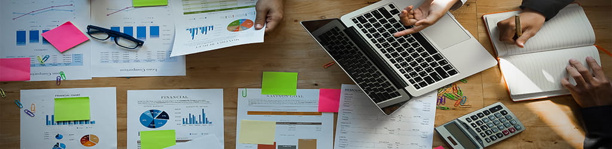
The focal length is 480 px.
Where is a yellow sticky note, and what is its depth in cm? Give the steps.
Location: (257, 132)
Opposite edges: (239, 132), (275, 132)
Size in the image = 275 - 239 = 36 px
Real size ≈ 7.8 cm
Depth = focal length * real size / size in the image = 480 * 7.8 / 36 = 104.0 cm
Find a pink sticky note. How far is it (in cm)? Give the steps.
Location: (65, 36)
Opposite edges: (43, 36), (88, 38)
Size in the image = sqrt((88 - 43)^2 + (38 - 36)^2) = 45 px
Real size ≈ 10.2 cm
Depth = focal length * real size / size in the image = 480 * 10.2 / 45 = 108.8 cm
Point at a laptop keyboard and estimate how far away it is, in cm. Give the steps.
Location: (404, 48)
Opposite edges: (363, 14), (441, 78)
Size in the image = sqrt((441 - 363)^2 + (78 - 14)^2) = 101 px
Real size ≈ 21.8 cm
Depth = focal length * real size / size in the image = 480 * 21.8 / 101 = 103.6 cm
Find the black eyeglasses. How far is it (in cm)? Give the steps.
Location: (116, 34)
Opposite edges: (86, 28), (142, 45)
Size in the image = sqrt((142 - 86)^2 + (45 - 28)^2) = 59 px
Real size ≈ 12.9 cm
Depth = focal length * real size / size in the image = 480 * 12.9 / 59 = 104.9 cm
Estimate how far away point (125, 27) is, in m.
1.076
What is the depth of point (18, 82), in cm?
106.6
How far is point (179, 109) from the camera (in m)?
1.060
